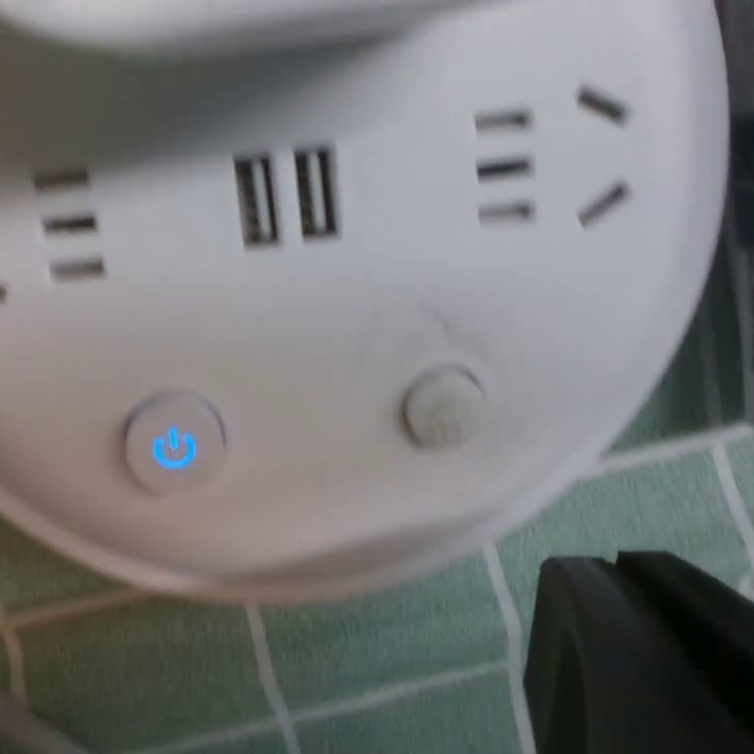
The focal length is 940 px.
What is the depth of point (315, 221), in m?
0.138
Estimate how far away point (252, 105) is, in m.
0.132
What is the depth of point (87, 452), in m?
0.145
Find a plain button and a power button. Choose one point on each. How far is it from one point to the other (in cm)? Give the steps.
Plain button: at (443, 405), depth ~ 14.6 cm
Power button: at (174, 449), depth ~ 14.3 cm
Offset across the image ~ 4.2 cm
Depth offset = 14.6 - 14.3 = 0.3 cm
Distance = sqrt(offset across the image**2 + depth offset**2) = sqrt(4.2**2 + 0.3**2) = 4.2 cm
